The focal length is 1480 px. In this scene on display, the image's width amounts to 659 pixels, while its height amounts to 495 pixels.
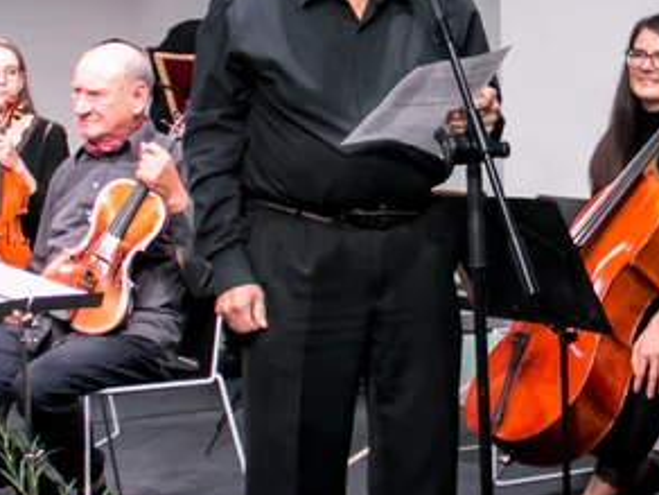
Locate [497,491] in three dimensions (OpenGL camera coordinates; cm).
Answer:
(50, -73, -444)

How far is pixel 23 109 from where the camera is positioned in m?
4.94

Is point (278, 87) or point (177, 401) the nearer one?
point (278, 87)

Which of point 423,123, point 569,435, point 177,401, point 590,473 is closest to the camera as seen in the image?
point 423,123

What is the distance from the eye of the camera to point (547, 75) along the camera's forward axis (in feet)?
17.1

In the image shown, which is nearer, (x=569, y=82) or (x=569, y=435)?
(x=569, y=435)

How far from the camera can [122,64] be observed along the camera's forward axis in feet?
13.1

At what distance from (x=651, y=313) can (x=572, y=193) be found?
1.54 m

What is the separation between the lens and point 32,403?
3639mm

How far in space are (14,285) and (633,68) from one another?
1.72 metres

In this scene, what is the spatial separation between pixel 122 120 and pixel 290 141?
1.45 meters

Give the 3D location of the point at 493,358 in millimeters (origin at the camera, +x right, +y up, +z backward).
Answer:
(392, -264, -3553)

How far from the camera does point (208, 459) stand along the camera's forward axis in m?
4.99

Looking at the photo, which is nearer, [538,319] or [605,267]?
[538,319]

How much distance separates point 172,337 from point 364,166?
1.37 m

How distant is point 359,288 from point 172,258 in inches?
49.9

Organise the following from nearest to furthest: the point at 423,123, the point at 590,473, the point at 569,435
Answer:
the point at 423,123
the point at 569,435
the point at 590,473

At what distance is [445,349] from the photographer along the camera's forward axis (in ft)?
9.16

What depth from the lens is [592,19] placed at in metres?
5.00

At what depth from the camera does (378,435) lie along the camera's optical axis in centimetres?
283

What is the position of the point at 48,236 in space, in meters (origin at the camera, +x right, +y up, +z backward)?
(-0.76, 0.03, -4.03)

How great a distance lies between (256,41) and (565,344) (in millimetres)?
921

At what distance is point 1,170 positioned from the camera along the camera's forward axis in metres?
4.55
